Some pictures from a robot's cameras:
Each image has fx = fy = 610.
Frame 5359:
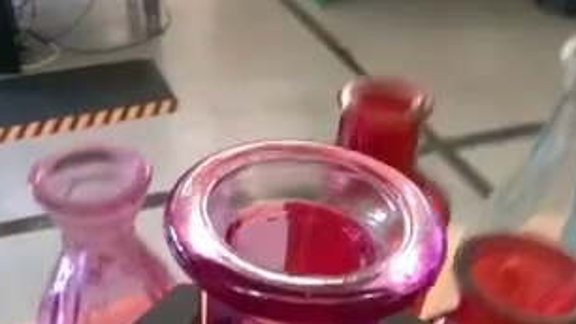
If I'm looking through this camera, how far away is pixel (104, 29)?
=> 9.8 ft
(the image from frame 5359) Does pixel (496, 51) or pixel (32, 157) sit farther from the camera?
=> pixel (496, 51)
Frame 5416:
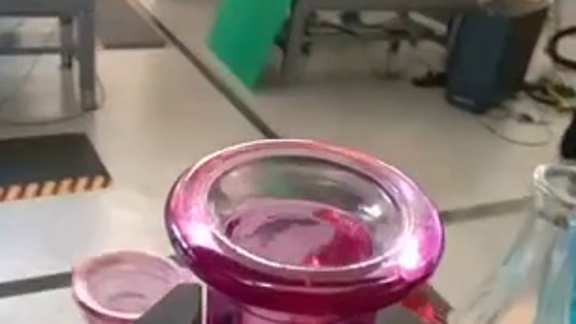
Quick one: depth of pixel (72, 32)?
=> 10.0 ft
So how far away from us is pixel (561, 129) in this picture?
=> 11.9 ft
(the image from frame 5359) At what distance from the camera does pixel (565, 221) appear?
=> 0.8 ft
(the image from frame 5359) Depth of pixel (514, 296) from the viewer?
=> 0.5 ft
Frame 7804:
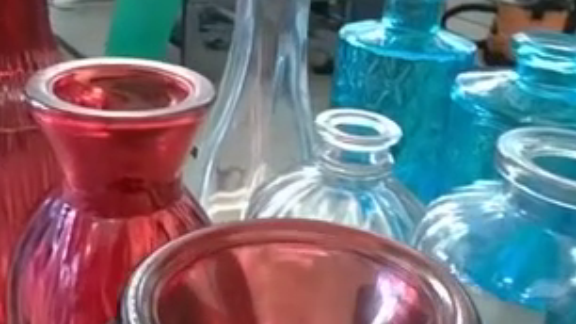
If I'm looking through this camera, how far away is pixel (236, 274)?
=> 0.3 ft
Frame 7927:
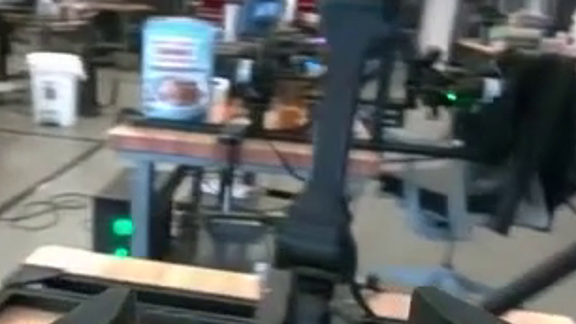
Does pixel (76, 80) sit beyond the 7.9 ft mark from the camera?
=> yes
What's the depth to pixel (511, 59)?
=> 7.3 ft
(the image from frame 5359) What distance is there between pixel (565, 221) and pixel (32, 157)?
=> 6.8 ft
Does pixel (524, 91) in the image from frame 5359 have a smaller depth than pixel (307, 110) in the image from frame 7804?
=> no
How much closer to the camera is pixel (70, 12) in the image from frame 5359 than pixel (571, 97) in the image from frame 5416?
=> 3.1 ft
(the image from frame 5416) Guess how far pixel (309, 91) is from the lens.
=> 11.9 ft
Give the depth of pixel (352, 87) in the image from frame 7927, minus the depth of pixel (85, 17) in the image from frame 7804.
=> -12.5 ft
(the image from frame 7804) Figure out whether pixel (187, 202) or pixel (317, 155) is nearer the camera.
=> pixel (187, 202)
